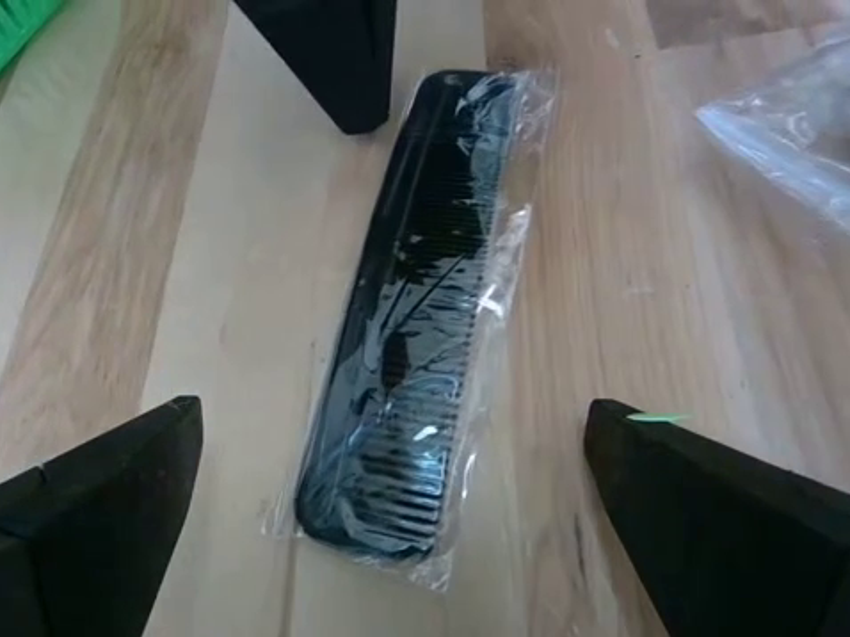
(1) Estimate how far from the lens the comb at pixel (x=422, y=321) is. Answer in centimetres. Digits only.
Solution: 13
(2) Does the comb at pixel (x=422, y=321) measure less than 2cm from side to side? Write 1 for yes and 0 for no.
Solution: 0
